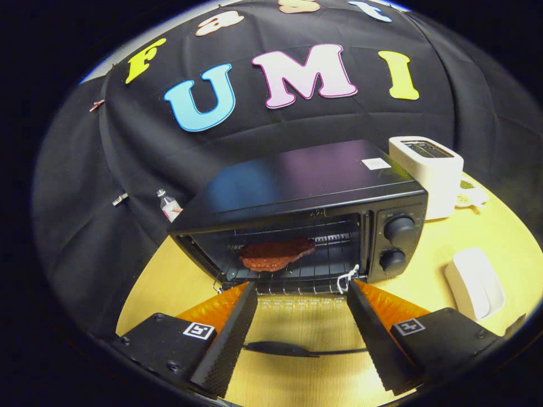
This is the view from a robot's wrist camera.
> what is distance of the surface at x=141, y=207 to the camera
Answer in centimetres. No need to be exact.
Around 84 centimetres.
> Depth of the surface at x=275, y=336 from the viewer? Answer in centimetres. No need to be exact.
Around 22 centimetres.
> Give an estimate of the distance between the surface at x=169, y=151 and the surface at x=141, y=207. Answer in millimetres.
Around 392 millimetres.
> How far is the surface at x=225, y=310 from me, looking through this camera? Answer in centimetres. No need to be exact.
Around 10 centimetres.
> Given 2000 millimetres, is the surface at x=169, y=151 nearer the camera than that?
Yes.
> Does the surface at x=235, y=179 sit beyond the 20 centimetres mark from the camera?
Yes.
